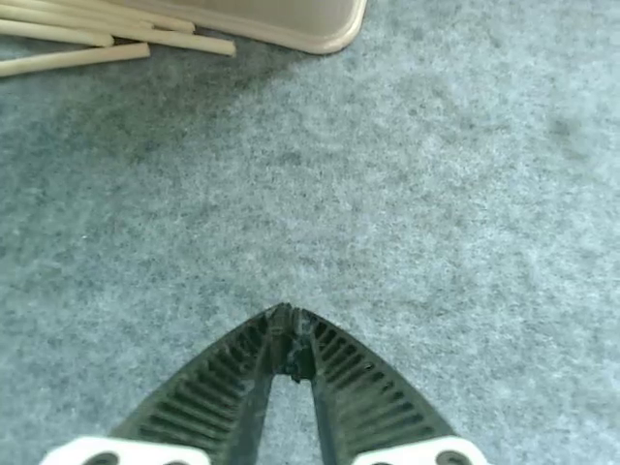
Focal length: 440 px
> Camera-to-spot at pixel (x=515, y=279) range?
0.159 m.
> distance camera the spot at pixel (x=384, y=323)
0.152 m.
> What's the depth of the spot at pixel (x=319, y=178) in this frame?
0.168 m.
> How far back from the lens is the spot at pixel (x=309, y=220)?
0.163 m.
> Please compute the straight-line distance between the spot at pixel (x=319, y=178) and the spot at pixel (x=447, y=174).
0.050 m.
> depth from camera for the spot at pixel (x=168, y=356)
0.146 m.
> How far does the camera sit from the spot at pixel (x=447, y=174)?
0.171 m.
